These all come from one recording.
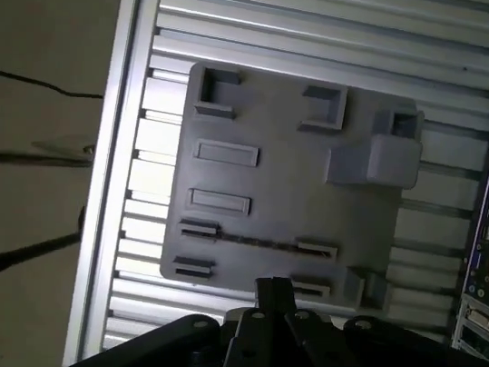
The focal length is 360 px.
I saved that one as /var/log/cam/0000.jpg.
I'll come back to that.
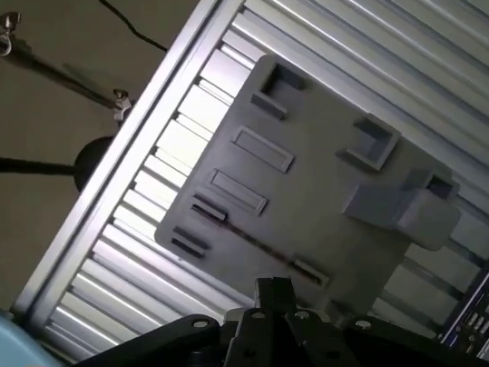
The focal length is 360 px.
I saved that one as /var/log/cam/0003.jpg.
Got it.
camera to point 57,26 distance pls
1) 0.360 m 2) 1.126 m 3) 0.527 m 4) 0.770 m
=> 2
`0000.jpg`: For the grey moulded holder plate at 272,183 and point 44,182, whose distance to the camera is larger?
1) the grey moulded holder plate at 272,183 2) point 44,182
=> 2
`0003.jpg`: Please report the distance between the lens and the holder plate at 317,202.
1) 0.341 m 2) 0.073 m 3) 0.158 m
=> 1
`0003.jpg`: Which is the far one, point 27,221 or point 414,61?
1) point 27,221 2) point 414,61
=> 1
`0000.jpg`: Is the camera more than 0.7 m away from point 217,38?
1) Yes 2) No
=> 2
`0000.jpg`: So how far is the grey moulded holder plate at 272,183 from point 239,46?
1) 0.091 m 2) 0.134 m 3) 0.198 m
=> 2
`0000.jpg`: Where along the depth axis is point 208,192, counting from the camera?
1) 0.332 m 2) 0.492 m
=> 1
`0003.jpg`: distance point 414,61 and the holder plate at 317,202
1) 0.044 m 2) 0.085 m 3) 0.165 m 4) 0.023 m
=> 3
